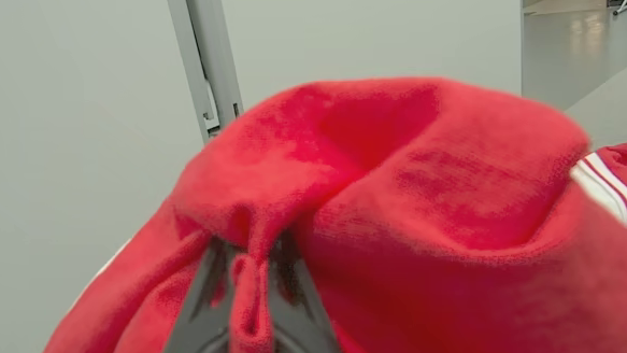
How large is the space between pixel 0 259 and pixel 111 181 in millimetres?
153

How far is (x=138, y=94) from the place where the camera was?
626 mm

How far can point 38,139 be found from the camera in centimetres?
53.8

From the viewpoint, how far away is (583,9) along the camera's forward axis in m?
3.79

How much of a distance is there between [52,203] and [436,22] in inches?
31.73

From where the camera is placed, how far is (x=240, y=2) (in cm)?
72.2

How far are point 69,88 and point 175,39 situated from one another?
0.16m

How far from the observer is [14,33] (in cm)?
51.0

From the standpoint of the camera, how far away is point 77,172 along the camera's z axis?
0.57 m

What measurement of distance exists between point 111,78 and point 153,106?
6.5 centimetres

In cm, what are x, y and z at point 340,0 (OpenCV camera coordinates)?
(4.0, -27.6, 86.9)

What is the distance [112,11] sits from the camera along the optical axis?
1.935 ft

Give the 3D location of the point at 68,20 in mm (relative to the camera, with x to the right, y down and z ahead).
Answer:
(-264, -170, 553)

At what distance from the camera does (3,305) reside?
0.52m

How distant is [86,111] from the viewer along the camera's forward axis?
57.8 cm

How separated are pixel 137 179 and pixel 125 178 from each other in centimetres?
1.8

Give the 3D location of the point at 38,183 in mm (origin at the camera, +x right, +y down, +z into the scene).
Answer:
(-299, 7, 543)
